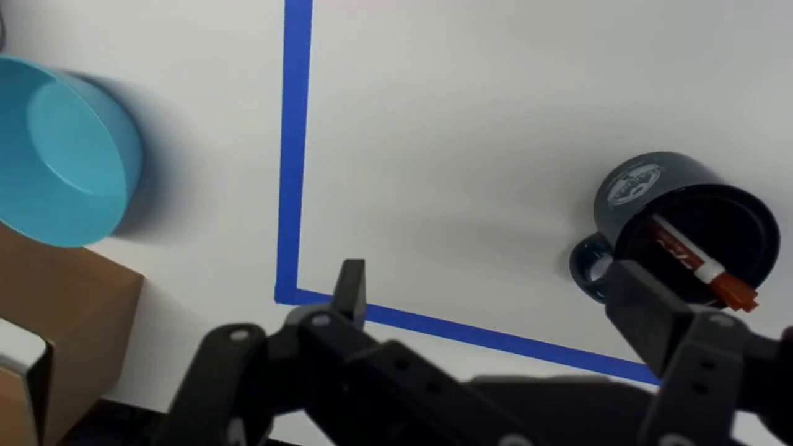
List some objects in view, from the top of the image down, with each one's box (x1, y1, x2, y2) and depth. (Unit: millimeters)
1. light blue bowl: [0, 56, 142, 247], 466 mm
2. dark gray mug: [569, 152, 780, 307], 314 mm
3. red marker: [648, 215, 758, 312], 303 mm
4. brown cardboard box: [0, 224, 143, 446], 466 mm

